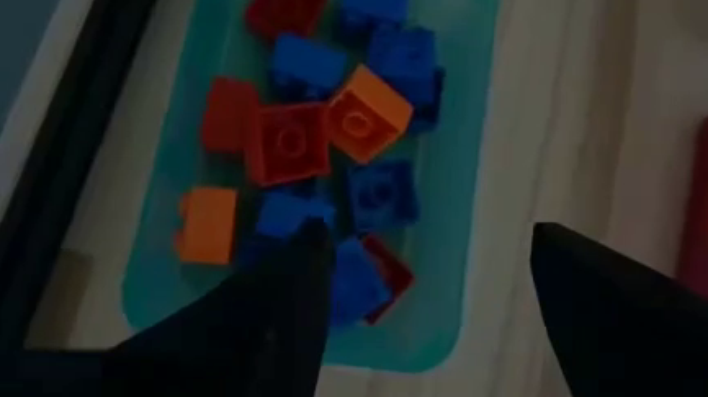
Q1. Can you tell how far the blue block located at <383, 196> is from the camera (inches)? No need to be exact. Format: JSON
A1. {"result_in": 10}

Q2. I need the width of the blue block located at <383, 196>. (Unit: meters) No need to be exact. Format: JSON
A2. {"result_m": 0.03}

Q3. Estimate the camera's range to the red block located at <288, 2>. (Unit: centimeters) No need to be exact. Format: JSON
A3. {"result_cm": 26}

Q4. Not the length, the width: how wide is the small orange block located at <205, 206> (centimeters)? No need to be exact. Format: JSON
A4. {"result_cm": 2}

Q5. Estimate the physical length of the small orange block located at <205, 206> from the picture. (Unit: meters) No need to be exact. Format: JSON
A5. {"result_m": 0.03}

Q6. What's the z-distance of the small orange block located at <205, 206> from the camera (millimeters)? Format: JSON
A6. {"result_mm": 224}

